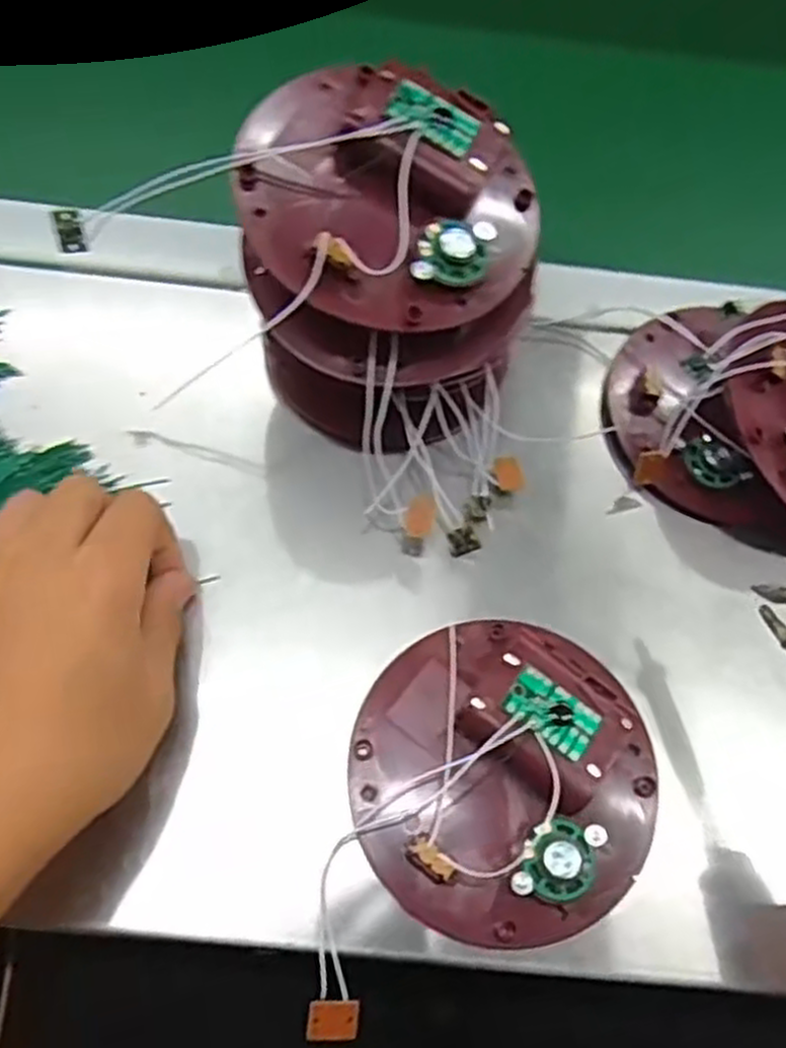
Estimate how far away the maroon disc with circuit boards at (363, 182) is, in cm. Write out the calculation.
Opposite edges: (233, 200), (537, 200)
Physical span ≈ 11.9 cm
Span in pixels = 537 - 233 = 304 px
Focal length ≈ 810 px
Distance = focal length * physical span / span in pixels = 810 * 11.9 / 304 = 31.7 cm
